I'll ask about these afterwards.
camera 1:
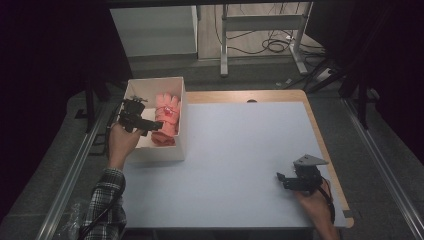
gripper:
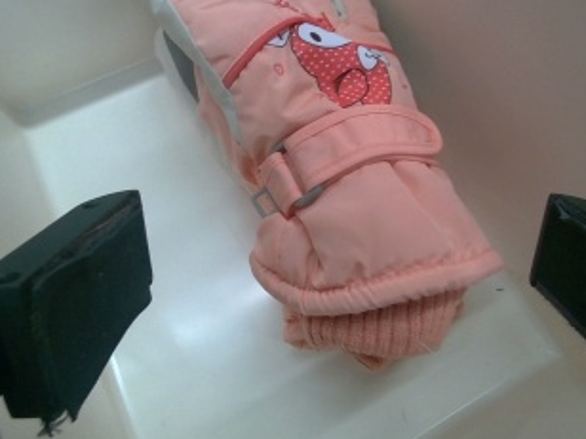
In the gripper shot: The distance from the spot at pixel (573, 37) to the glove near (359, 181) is 8.3 centimetres.
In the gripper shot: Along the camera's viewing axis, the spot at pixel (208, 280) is 22.2 centimetres out.
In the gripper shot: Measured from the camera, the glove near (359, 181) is 13.8 centimetres away.
